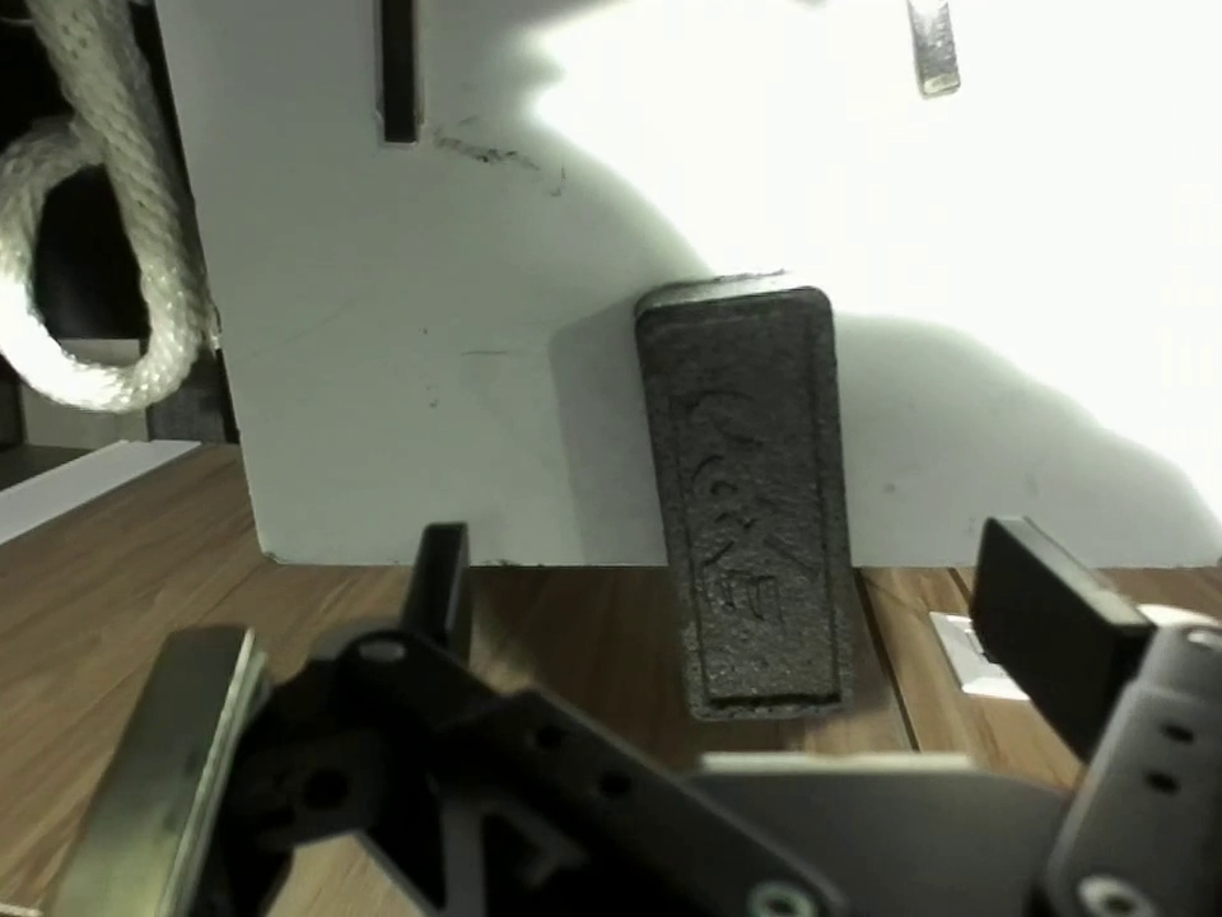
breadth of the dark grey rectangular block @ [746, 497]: 4.9 cm.
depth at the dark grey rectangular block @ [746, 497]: 25.5 cm.
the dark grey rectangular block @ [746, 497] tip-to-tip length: 12.9 cm.
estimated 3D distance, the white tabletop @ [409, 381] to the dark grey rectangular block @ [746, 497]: 11.0 cm.
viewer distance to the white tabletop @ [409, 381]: 29.1 cm.
